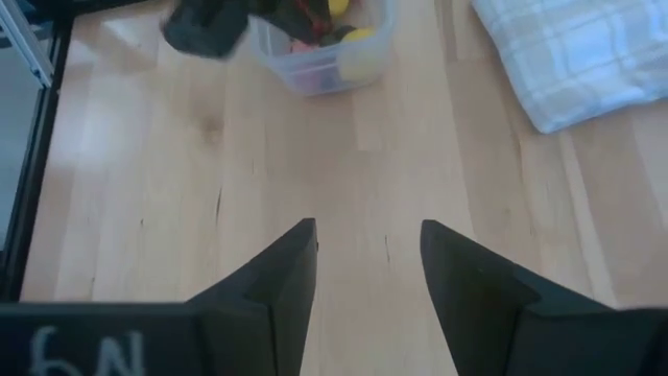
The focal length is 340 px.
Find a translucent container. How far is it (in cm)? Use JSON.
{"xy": [330, 69], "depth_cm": 29.7}
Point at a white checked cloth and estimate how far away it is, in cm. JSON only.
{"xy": [582, 47], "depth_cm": 27.3}
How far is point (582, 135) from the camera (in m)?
0.291
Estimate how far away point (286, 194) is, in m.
0.332
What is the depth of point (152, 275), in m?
0.337
